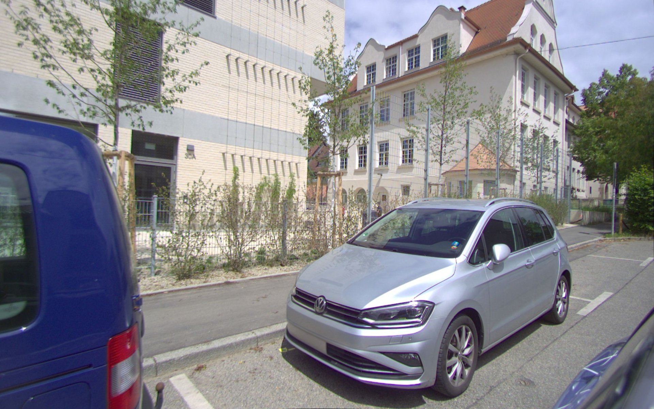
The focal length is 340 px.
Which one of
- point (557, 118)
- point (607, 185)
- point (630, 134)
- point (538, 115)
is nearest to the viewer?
point (630, 134)

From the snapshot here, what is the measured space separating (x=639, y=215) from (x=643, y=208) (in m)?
0.39

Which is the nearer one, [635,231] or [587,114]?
[635,231]

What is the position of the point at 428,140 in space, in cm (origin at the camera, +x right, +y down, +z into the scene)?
(893, -489, 2845)

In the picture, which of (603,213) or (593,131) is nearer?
(603,213)

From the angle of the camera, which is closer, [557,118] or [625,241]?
[625,241]

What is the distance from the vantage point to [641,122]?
19392 mm

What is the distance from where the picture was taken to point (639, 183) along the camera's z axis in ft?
46.8

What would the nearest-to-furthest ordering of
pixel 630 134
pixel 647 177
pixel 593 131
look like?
1. pixel 647 177
2. pixel 630 134
3. pixel 593 131

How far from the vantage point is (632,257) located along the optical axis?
9576 mm

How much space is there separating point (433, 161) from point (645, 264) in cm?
2010

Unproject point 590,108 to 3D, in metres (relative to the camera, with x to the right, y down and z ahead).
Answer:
(29.26, -9.70, 36.98)

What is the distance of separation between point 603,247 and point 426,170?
17.5 m

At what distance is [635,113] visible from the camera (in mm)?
17035

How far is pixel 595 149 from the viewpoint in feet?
109

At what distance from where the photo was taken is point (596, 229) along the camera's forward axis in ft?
54.3

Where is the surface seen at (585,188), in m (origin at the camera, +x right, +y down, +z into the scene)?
(36.32, -1.62, 46.75)

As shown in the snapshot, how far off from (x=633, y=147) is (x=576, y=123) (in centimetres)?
3008

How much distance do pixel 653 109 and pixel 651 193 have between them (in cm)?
472

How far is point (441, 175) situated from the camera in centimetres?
2667

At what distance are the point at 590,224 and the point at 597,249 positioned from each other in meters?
9.91

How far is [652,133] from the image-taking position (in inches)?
647

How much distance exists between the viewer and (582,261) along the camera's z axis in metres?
8.95
